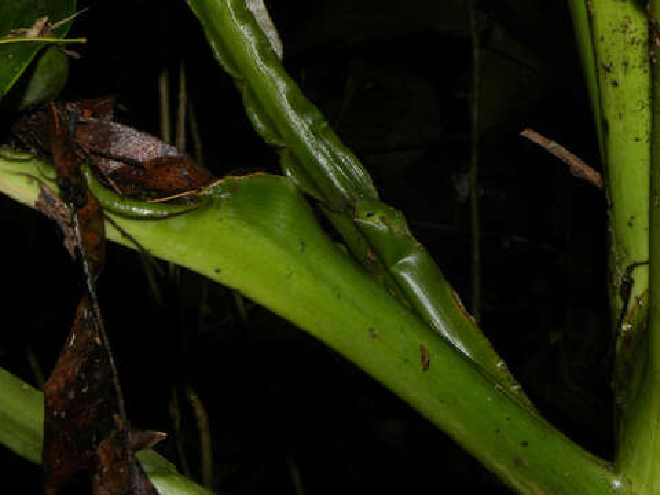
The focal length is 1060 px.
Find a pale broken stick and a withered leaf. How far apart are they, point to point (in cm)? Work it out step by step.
Pale broken stick: at (565, 157), depth ≈ 58.8 cm
Withered leaf: at (116, 149), depth ≈ 53.8 cm
Offset in the image plane ≈ 23.8 cm
Depth offset = 58.8 − 53.8 = 5.0 cm
Straight-line distance = √(offset in the image plane² + depth offset²) = √(23.8² + 5.0²) = 24.3 cm
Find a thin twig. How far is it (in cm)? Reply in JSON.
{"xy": [202, 436], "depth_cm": 93.9}
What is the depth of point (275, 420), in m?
1.142
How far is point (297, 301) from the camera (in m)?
0.515
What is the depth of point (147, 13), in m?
0.930
